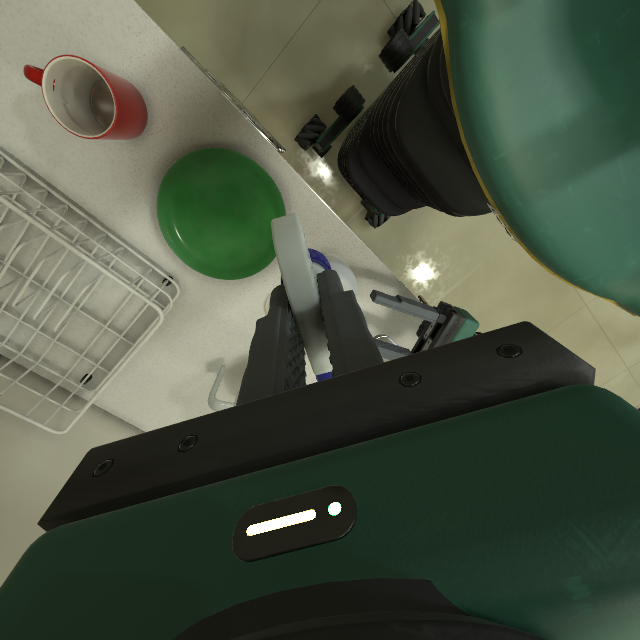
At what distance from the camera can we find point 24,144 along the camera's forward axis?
466 millimetres

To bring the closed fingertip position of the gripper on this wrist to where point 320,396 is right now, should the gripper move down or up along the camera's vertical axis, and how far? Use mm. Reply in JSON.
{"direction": "down", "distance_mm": 30}

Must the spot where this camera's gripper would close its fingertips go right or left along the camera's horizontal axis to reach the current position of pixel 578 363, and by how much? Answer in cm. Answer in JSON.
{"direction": "right", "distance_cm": 5.2}

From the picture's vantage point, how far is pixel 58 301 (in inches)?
21.44

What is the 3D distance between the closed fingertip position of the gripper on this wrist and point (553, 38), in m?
0.279

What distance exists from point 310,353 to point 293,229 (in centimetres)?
5.9

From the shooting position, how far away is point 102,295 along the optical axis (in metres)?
0.575

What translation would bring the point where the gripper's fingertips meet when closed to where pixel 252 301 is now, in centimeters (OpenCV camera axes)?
(-11.8, -2.1, 41.4)

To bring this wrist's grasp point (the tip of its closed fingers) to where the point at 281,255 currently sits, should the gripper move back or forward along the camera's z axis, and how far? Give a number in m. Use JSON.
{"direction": "back", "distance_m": 0.041}

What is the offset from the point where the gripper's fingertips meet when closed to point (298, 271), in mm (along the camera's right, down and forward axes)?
(-4, -8, -41)

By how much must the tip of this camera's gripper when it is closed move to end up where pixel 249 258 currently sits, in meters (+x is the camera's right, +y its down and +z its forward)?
(-0.113, -0.091, 0.367)

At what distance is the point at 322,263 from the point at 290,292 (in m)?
0.056

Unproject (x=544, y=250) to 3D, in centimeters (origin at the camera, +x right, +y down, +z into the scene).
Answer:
(23.2, -7.2, 33.7)

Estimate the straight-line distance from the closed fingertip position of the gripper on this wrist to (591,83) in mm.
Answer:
295

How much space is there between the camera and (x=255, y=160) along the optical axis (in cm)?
49.4

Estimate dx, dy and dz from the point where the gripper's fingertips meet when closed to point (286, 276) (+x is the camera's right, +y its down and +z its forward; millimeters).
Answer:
(-9, -6, -41)

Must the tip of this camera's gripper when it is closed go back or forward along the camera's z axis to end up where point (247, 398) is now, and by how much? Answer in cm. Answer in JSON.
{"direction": "back", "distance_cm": 8.7}

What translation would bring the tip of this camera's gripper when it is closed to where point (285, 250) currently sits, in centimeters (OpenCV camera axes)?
(-0.9, -1.7, -4.1)

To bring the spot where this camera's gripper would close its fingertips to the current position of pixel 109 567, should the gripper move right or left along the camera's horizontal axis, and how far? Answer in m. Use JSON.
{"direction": "left", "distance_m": 0.027}
